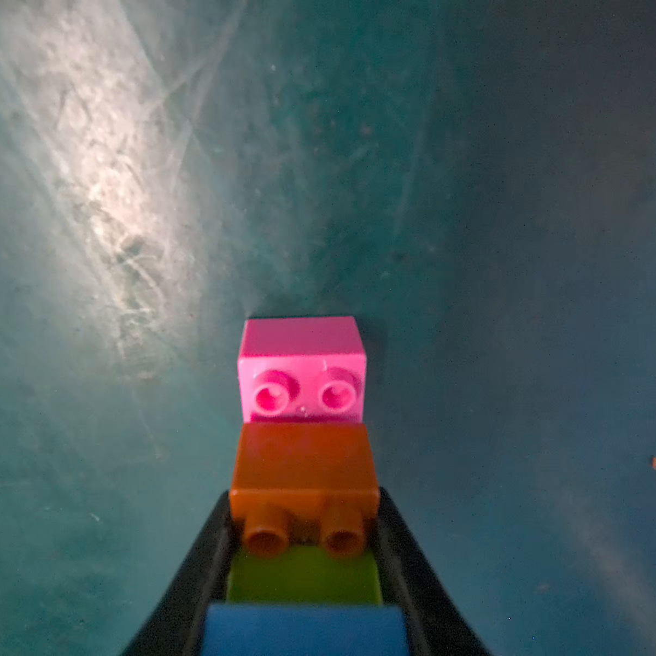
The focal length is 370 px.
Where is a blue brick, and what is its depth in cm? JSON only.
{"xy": [303, 630], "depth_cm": 5.6}
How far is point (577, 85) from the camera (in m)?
0.083
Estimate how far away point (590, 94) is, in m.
0.084
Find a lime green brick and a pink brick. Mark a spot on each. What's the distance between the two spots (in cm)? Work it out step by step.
Lime green brick: at (303, 577), depth ~ 7.3 cm
Pink brick: at (303, 369), depth ~ 9.0 cm
Gap across the image ~ 3.6 cm
Depth gap = 9.0 - 7.3 = 1.7 cm
Straight-line distance = sqrt(gap across the image**2 + depth gap**2) = sqrt(3.6**2 + 1.7**2) = 4.0 cm
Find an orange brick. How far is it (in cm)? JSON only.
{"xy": [303, 472], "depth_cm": 7.9}
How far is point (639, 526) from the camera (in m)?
0.154
